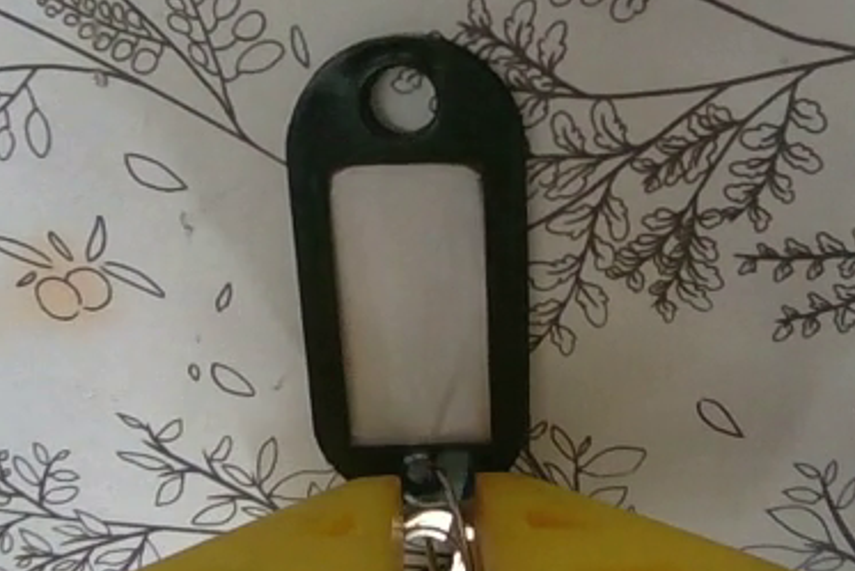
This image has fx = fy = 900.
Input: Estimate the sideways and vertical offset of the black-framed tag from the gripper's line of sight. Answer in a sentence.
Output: The gripper is lined up with the black-framed tag once it moves 0.00 m left and 0.03 m up.
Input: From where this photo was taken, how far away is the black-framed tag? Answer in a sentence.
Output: The estimated depth of the black-framed tag from the camera is 0.09 m.
